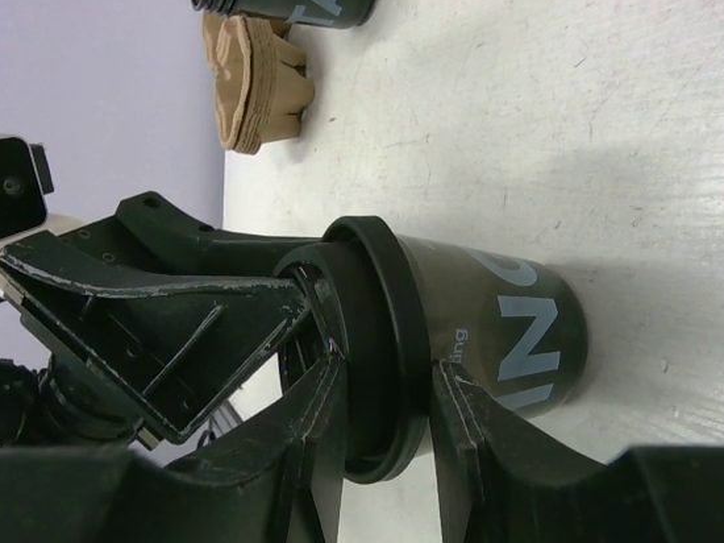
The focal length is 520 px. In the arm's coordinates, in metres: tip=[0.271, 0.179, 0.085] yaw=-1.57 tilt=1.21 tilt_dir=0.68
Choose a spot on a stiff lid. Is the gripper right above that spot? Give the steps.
Stiff lid: pixel (371, 269)
Where the gripper would land: (543, 337)
Offset right in the image ≈ -0.007 m
Offset up in the image ≈ 0.024 m
Image right, in the arm's axes = (cos(yaw), sin(yaw)) = (cos(-1.57), sin(-1.57)) = (0.001, -1.000)
Image up, in the arm's axes = (-sin(yaw), cos(yaw)) = (1.000, 0.001)
Move = offset right × image right + offset up × image up = -0.007 × (0.001, -1.000) + 0.024 × (1.000, 0.001) = (0.024, 0.007) m
Target = tip + move = (0.271, 0.179) + (0.024, 0.007) = (0.295, 0.186) m
Distance to move = √(0.024² + 0.007²) = 0.025 m
Lined up (within 0.02 m)? 0.025 ≥ 0.02, so no
